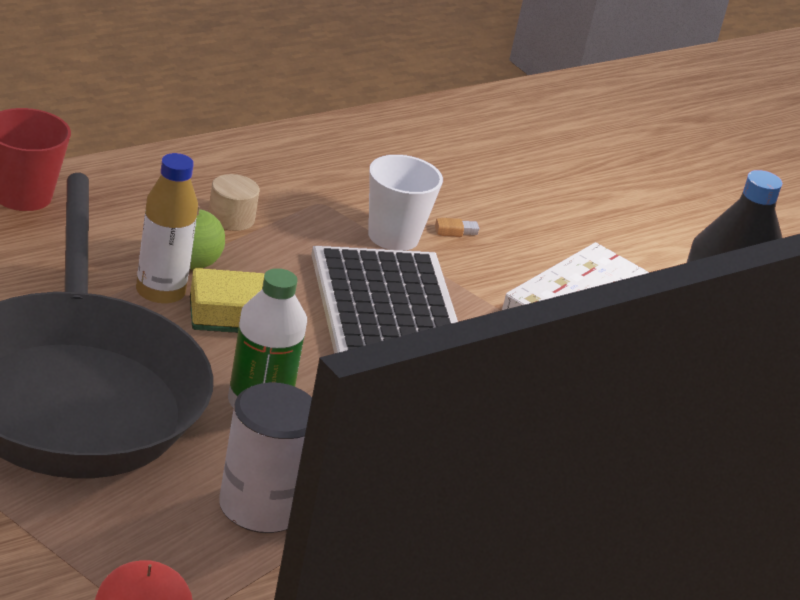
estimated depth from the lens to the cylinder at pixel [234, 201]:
2.11 meters
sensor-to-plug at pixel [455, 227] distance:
2.19 meters
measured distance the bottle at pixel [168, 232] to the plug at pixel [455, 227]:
0.36 meters
